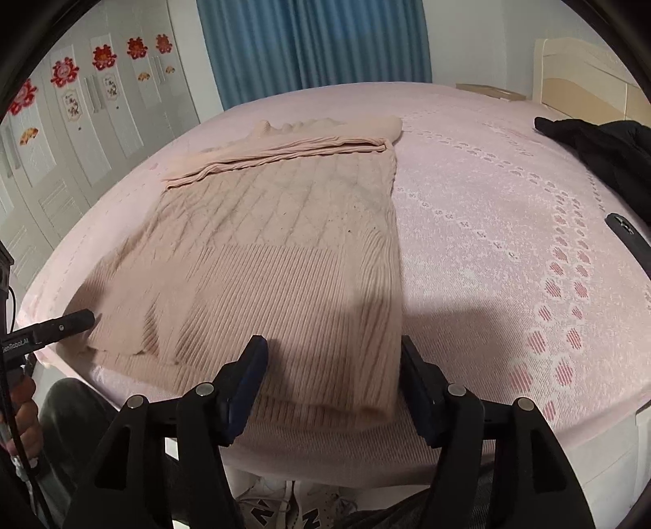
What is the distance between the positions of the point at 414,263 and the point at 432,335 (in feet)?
0.177

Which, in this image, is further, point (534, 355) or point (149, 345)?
point (149, 345)

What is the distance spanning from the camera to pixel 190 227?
228mm

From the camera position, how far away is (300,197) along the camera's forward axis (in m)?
0.229

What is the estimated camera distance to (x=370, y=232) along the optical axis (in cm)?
17.5

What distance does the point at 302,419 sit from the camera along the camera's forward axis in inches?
4.03

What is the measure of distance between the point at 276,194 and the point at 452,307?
0.194 metres

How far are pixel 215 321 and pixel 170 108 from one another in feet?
8.285

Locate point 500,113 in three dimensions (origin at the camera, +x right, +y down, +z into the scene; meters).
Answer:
(0.534, -0.516, 0.526)

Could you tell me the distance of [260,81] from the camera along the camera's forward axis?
1662mm

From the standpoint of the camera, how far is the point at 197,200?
271 millimetres

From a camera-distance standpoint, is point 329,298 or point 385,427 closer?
point 385,427

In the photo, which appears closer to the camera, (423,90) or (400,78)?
(423,90)

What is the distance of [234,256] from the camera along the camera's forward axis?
182mm

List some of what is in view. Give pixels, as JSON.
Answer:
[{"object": "beige cable-knit sweater", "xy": [285, 243]}]

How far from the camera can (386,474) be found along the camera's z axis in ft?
0.281

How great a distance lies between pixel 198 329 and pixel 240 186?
0.198 m

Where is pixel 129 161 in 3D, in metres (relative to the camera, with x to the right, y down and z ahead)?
(-1.501, -0.868, 1.275)
